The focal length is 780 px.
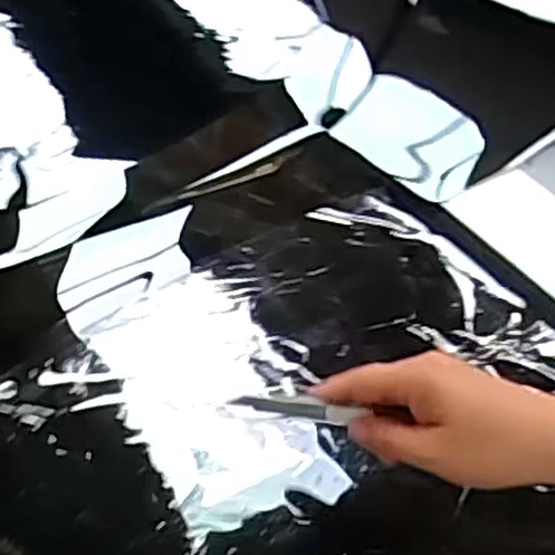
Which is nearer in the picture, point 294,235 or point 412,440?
point 412,440

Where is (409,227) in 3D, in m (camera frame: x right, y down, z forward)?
(0.106, -0.042, 0.666)

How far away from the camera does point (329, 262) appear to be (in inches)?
25.02

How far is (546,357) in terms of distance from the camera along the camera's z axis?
593mm

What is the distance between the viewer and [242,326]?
59.7 centimetres

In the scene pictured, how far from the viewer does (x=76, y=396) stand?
555 mm

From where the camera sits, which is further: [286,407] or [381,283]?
[381,283]

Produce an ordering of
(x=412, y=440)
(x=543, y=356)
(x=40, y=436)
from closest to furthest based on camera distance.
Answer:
(x=412, y=440) → (x=40, y=436) → (x=543, y=356)

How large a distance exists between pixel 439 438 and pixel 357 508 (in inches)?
6.39

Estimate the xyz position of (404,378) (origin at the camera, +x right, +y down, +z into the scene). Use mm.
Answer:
(67, 54, 443)

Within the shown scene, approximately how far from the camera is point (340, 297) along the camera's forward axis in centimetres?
62.0

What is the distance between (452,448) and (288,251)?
254mm

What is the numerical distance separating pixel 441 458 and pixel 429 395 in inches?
1.27

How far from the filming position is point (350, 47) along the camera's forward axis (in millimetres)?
1699

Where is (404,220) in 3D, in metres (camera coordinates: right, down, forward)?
(0.103, -0.048, 0.670)

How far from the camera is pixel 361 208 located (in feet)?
2.211

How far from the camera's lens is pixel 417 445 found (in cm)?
42.9

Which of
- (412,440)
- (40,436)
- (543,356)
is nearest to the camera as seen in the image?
(412,440)

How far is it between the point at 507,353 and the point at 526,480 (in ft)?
0.601

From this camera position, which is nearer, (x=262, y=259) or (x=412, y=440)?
(x=412, y=440)

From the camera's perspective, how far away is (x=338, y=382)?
18.19 inches

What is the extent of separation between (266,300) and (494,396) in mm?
218

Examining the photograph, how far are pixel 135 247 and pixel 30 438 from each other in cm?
16.7
